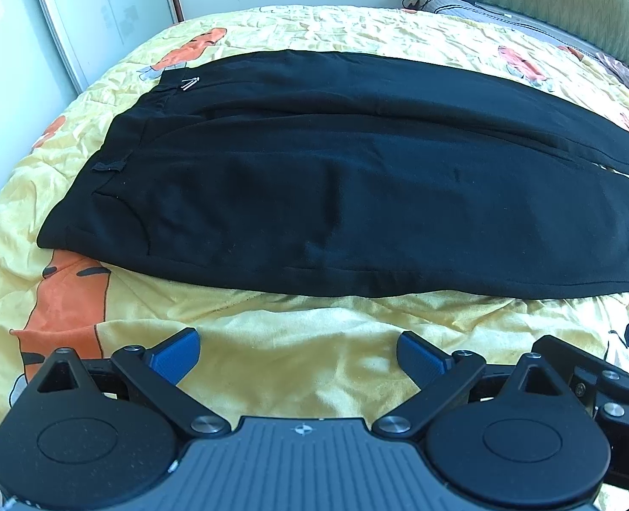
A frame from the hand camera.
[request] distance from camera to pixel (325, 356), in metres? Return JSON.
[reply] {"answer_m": 0.155}
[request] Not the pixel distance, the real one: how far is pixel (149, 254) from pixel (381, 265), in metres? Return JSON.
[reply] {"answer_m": 0.146}
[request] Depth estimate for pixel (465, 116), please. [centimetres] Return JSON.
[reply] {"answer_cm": 26.2}
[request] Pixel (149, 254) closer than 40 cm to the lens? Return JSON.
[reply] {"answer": true}
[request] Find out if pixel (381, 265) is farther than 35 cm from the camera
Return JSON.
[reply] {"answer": false}
